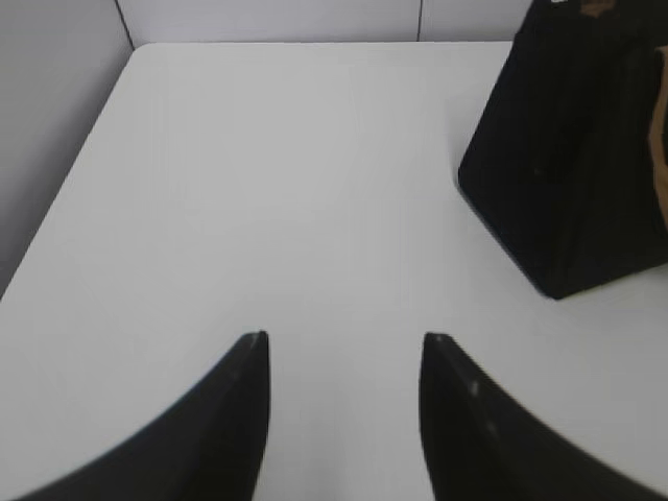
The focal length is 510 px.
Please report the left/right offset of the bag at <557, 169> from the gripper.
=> 14.3 cm to the right
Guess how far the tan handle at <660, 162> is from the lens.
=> 30.6 cm
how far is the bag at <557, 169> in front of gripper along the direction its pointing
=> 23.0 cm
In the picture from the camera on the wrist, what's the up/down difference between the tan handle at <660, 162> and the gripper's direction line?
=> 0.2 cm up
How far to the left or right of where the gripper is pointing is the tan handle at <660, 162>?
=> 18.9 cm to the right
